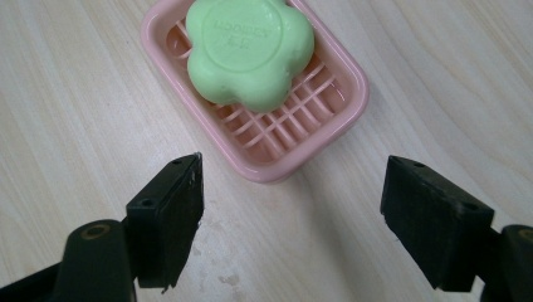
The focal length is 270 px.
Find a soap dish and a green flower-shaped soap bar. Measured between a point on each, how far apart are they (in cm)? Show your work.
Soap dish: at (269, 141), depth: about 16.5 cm
Green flower-shaped soap bar: at (250, 34), depth: about 12.8 cm
Difference across the image: about 5.0 cm
Depth difference = 16.5 - 12.8 = 3.7 cm
Straight-line distance = sqrt(difference across the image^2 + depth difference^2) = sqrt(5.0^2 + 3.7^2) = 6.2 cm
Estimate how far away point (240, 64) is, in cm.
12.7
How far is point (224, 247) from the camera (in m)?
0.171
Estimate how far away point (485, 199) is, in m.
0.158
